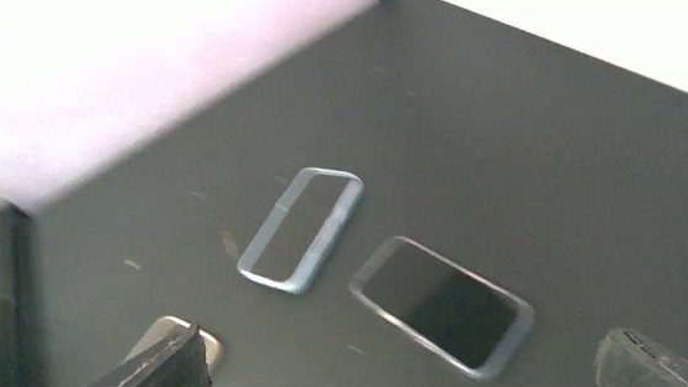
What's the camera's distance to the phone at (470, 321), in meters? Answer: 0.403 m
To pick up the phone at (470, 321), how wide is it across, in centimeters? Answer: 7.8 cm
